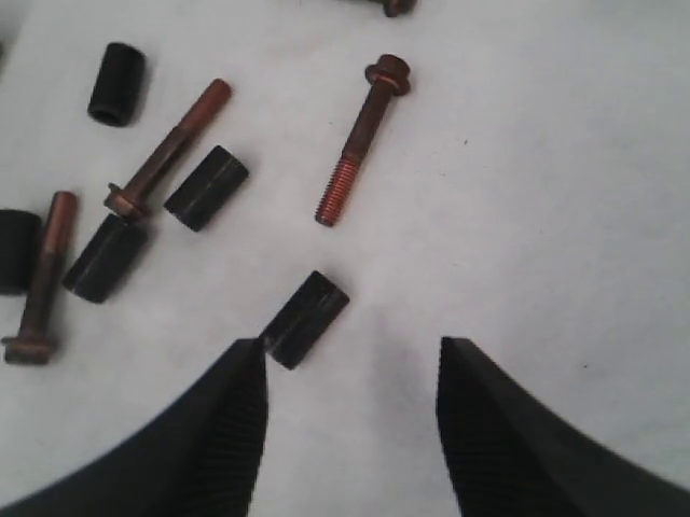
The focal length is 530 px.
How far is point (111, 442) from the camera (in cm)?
20.4
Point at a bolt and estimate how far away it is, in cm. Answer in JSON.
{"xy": [386, 75], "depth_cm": 22.1}
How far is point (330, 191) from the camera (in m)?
0.21
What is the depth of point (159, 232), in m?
0.23
